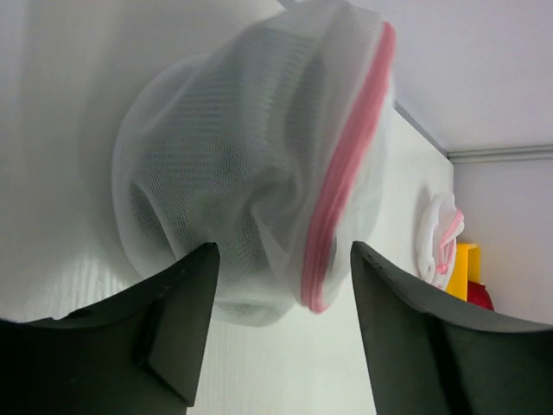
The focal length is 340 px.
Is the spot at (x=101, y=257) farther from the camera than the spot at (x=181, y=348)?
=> Yes.
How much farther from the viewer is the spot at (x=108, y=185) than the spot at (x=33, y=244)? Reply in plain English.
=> Roughly 25 mm.
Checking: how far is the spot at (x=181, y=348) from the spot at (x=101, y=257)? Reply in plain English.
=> Looks like 83 mm.
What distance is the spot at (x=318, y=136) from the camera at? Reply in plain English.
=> 121 mm.
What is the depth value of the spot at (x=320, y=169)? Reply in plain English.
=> Roughly 121 mm from the viewpoint.
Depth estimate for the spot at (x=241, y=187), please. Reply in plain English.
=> Roughly 128 mm from the viewpoint.
